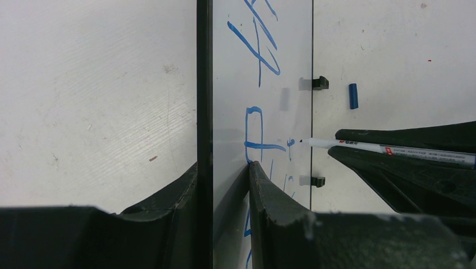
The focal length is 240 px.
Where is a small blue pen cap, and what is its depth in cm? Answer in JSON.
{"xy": [353, 96], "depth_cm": 39.6}
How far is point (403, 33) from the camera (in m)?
0.418
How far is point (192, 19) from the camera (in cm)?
34.9
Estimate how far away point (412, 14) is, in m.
0.420
